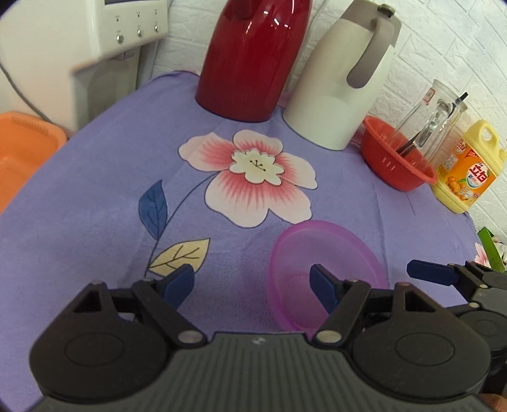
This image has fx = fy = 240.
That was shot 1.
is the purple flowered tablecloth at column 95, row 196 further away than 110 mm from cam yes
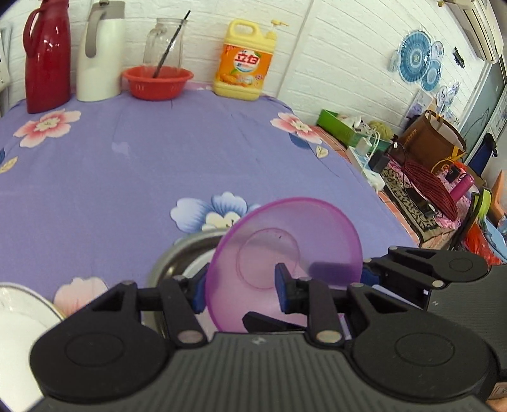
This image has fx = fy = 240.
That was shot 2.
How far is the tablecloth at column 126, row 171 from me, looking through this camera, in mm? 284
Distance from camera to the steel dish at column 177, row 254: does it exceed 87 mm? yes
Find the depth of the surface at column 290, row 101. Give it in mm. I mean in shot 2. 822
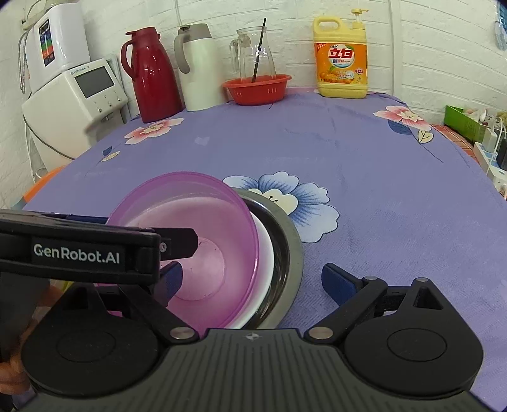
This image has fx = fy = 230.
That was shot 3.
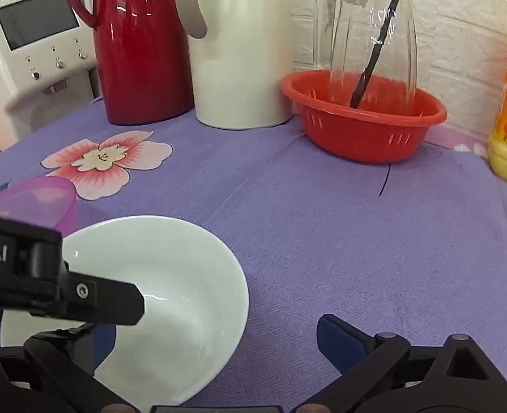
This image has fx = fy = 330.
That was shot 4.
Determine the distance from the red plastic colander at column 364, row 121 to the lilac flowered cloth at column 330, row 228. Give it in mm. 105
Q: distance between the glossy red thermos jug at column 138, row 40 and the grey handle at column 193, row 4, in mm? 136
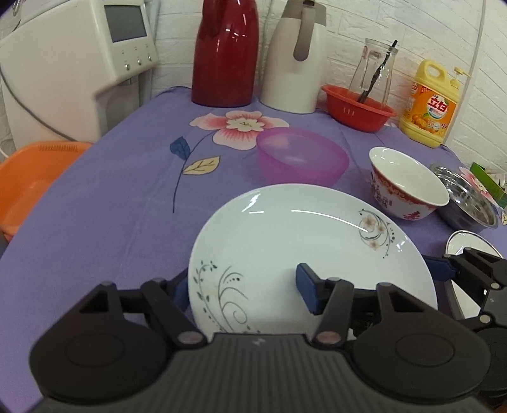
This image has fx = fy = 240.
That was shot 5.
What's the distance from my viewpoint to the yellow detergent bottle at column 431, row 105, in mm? 456
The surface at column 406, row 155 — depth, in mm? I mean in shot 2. 924
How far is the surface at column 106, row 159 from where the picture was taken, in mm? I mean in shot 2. 286
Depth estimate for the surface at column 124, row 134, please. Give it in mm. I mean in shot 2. 344
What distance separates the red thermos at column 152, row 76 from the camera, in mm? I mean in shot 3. 563
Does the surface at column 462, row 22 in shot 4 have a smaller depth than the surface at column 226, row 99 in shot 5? yes
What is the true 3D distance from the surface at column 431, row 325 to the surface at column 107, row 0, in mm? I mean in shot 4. 493
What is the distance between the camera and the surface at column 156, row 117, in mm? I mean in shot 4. 439
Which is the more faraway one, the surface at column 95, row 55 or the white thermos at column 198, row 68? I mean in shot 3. surface at column 95, row 55
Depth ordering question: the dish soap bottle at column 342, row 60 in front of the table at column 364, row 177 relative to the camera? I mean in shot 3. no
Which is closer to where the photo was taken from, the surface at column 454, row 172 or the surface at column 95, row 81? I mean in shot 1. surface at column 95, row 81
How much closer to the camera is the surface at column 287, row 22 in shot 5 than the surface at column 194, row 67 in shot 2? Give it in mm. 251
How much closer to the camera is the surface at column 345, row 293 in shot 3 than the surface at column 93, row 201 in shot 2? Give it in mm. 130
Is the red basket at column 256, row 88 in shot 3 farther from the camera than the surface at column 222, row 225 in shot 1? yes
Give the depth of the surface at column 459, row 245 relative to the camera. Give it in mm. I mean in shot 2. 816
